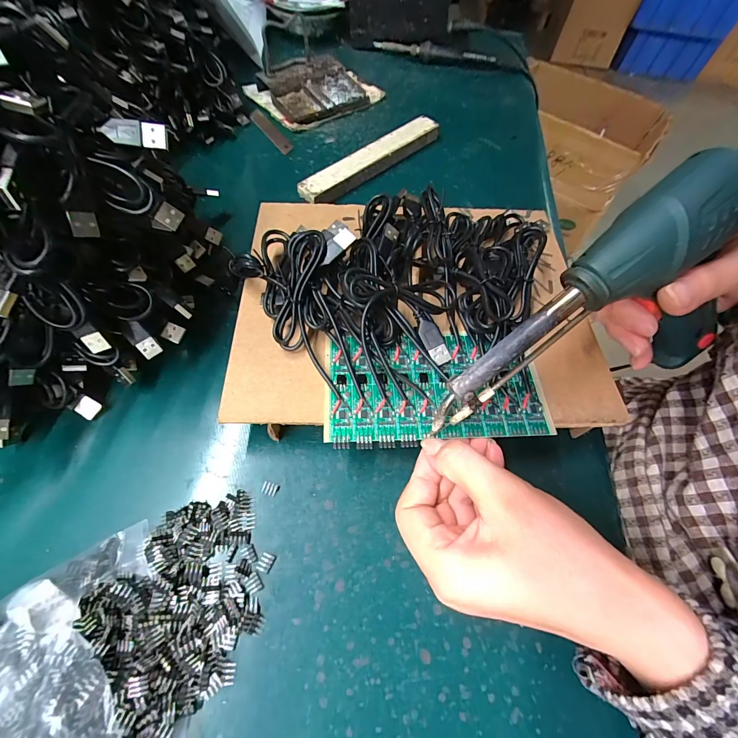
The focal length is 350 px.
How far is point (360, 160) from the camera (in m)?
0.380
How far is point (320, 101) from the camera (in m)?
0.439
